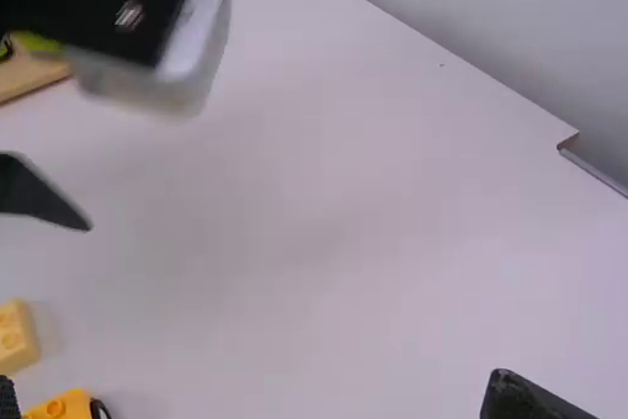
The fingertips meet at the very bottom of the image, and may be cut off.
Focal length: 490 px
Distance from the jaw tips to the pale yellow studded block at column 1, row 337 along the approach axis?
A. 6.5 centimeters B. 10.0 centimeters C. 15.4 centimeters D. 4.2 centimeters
C.
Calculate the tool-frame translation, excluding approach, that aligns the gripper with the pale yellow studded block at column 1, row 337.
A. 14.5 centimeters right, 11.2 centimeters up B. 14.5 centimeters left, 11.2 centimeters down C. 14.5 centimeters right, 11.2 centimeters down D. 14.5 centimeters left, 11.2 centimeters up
B.
